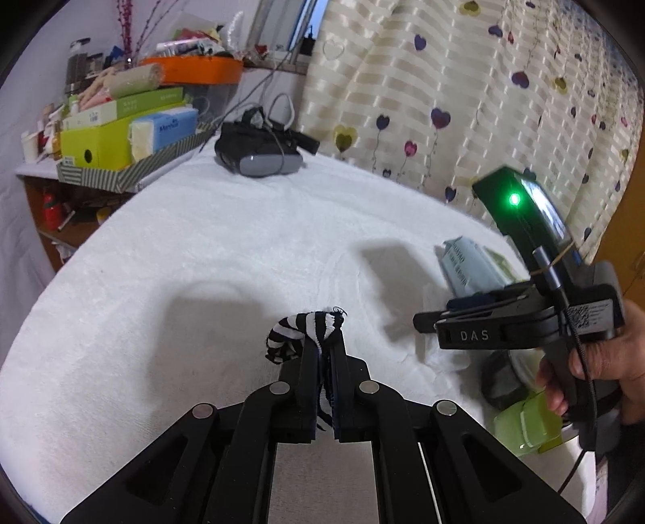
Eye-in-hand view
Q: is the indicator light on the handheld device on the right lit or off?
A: It's lit.
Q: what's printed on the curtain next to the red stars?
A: No red stars, the curtain has hearts on it.
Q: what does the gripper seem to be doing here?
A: It seems to be handling a striped piece of fabric over a white-covered surface.
Q: Find the depth of the spot at [418, 291].
A: 26.9 centimetres
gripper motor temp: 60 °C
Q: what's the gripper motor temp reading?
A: 60 °C
Q: Estimate depth: the striped sock located at [300, 335].
A: 12.3 centimetres
Q: How far from the camera would you say the white blanket located at [202, 250] is?
A: 22.0 centimetres
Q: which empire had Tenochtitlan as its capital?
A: Tenochtitlan was the capital of the Aztec Empire.
